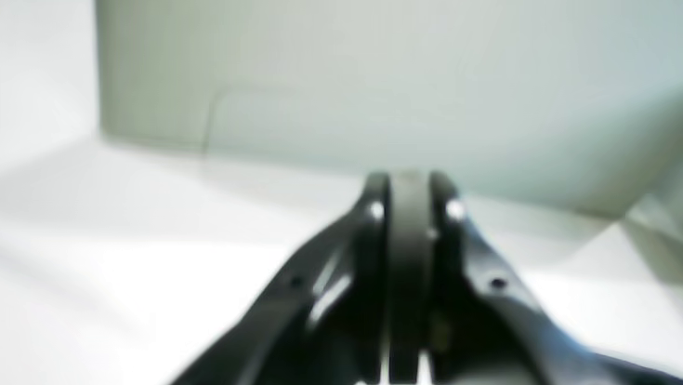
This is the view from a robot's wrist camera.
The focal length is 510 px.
The point at (6, 147) has a depth from the camera of 20.9 inches.
Of the point at (633, 239) and the point at (308, 101), the one farther from the camera is the point at (633, 239).
In this image, the depth of the point at (197, 130) is roughly 22.3 inches.
Taking depth into account, the point at (595, 318) and the point at (308, 101) are 16.8 inches apart.
The straight-line distance between the point at (197, 130) and the point at (633, 239) is 24.9 inches.
The depth at the point at (508, 75) is 21.5 inches.
From where the picture was taken, the point at (0, 161) is about 20.4 inches away.
The Euclidean distance from the point at (0, 161) to the point at (6, 147) measures 0.8 inches.
